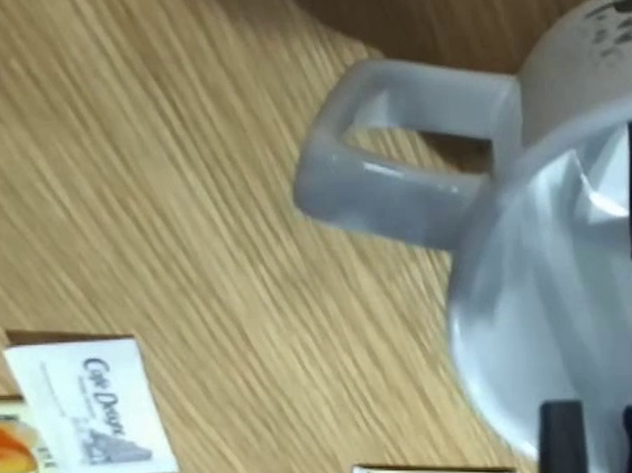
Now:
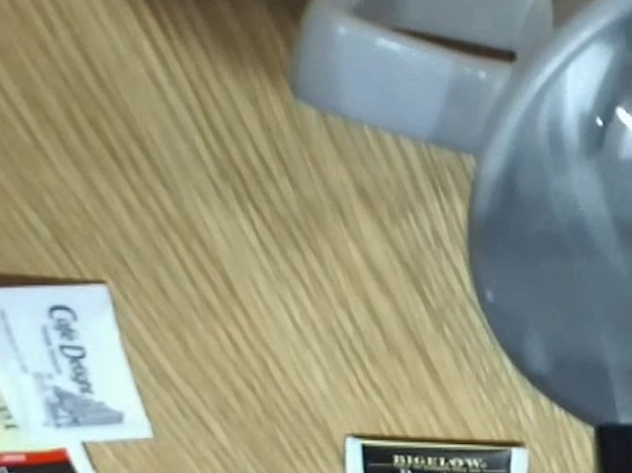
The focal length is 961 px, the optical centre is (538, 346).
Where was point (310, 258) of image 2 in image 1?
[317, 311]
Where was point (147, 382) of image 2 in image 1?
[173, 423]
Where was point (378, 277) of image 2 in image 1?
[379, 326]
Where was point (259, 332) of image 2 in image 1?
[273, 376]
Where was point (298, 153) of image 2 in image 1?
[304, 222]
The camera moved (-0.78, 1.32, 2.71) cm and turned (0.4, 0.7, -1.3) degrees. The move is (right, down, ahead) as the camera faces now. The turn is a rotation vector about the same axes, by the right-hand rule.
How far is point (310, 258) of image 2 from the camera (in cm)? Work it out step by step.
Match in image 1: (317, 311)
Lens distortion: small
With the camera's turn undone = (317, 311) rotated by (-0.4, -0.7, 1.3) degrees = (305, 312)
Disparity in y = 312 - 258 = 54 px
Pixels from centre = 312 - 346 = -34 px
Depth = (focal length * move down - pixels from centre * move ahead) / disparity = (961 * 1.32 - (-34) * 2.71) / 54 = (1268.52 - (-92.14)) / 54 = 1360.66 / 54 = 25.2 cm
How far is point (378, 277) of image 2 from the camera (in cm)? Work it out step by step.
Match in image 1: (379, 326)
Lens distortion: small
With the camera's turn undone = (379, 326) rotated by (-0.4, -0.7, 1.3) degrees = (367, 329)
Disparity in y = 329 - 277 = 52 px
Pixels from centre = 329 - 346 = -17 px
Depth = (focal length * move down - pixels from centre * move ahead) / disparity = (961 * 1.32 - (-17) * 2.71) / 52 = (1268.52 - (-46.07)) / 52 = 1314.59 / 52 = 25.3 cm
